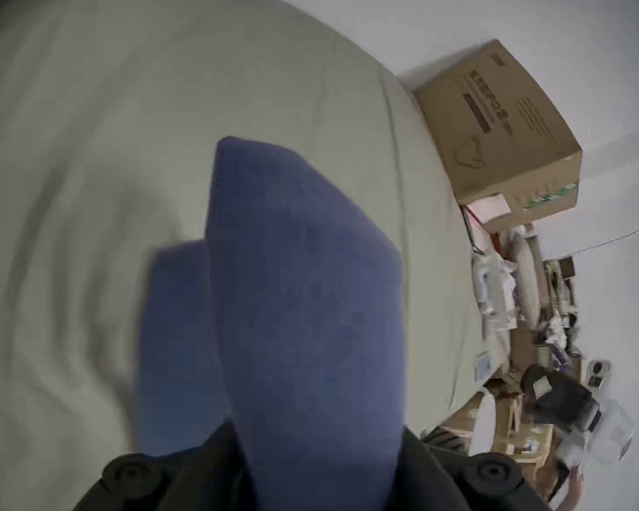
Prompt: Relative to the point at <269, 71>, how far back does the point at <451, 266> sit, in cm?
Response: About 22 centimeters

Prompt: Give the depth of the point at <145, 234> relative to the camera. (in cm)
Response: About 17 centimeters

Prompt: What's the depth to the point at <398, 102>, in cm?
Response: About 70 centimeters

